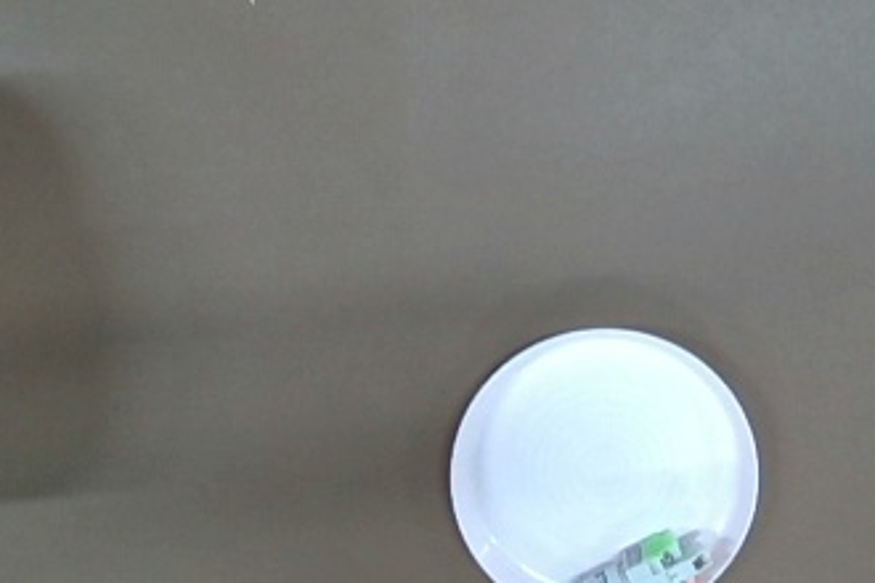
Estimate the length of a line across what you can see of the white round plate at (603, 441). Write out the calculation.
True size ~ 18.4 cm
Edges: (458, 515), (747, 427)
Size in the image = sqrt((747 - 458)**2 + (515 - 427)**2) = 302 px
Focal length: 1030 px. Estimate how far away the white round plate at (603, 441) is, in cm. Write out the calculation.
Depth = focal length * true size / size in the image = 1030 * 18.4 / 302 = 62.8 cm
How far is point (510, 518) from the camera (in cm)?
63.3
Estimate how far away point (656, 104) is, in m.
0.603
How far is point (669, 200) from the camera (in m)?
0.611
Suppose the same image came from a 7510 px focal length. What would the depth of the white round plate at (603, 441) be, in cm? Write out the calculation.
Depth = focal length * true size / size in the image = 7510 * 18.4 / 302 = 457.6 cm
